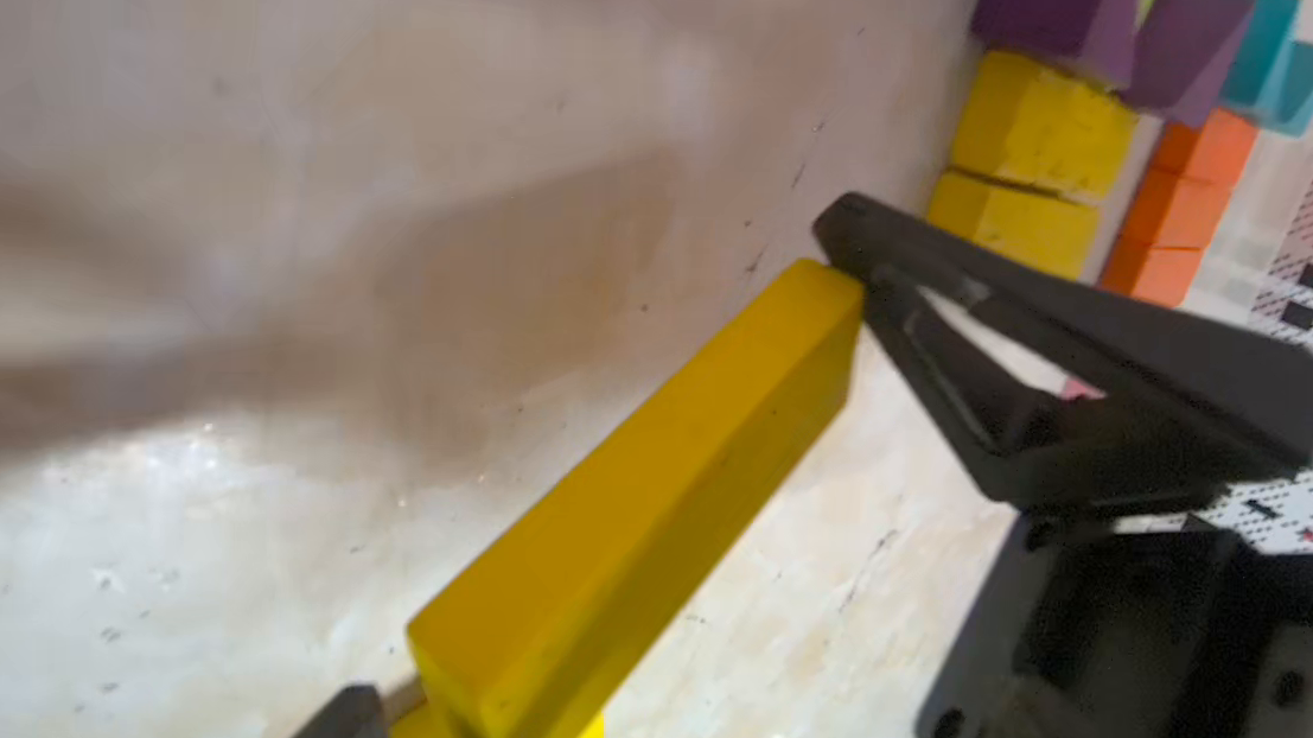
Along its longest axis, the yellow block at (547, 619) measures 91 mm.
